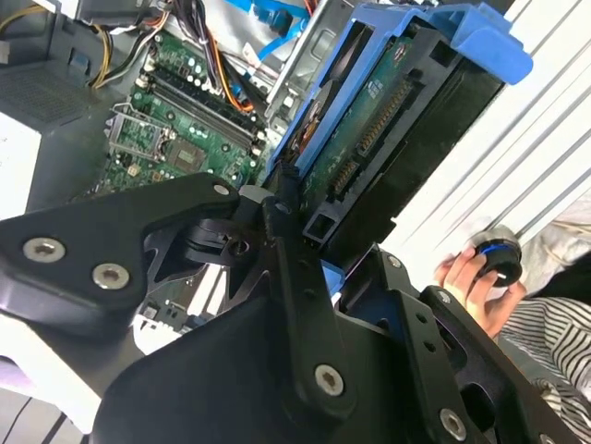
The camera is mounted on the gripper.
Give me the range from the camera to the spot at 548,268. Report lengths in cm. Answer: 74.6 centimetres.
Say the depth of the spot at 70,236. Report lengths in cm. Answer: 7.2 centimetres.
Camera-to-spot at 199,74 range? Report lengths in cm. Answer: 40.9 centimetres.
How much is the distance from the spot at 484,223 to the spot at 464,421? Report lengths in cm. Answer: 47.2 centimetres.
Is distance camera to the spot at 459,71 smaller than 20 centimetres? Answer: Yes.
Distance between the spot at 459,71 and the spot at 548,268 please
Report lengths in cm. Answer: 81.7 centimetres.
